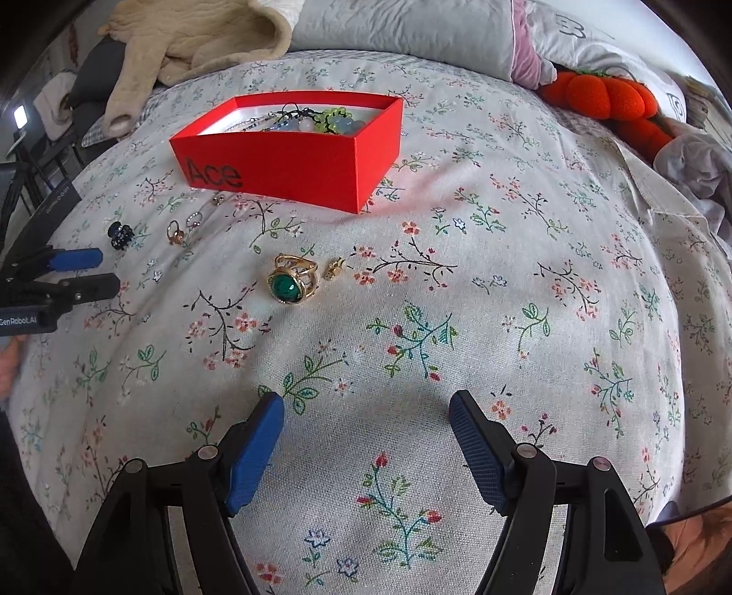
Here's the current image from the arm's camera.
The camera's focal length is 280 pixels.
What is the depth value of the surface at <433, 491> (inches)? ~3.9 in
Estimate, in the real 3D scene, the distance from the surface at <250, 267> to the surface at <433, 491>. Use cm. ~15.1 cm
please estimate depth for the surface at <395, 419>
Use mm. ~116 mm
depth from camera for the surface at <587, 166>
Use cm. ~26.5 cm
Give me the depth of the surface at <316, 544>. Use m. ~0.086 m
